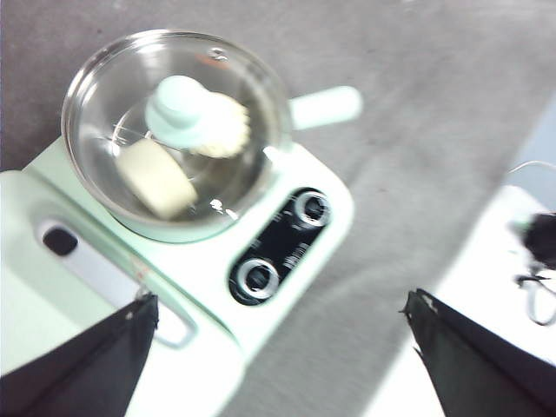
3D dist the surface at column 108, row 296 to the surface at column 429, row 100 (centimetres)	44.7
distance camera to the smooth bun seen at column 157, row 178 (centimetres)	29.0
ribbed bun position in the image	column 228, row 129
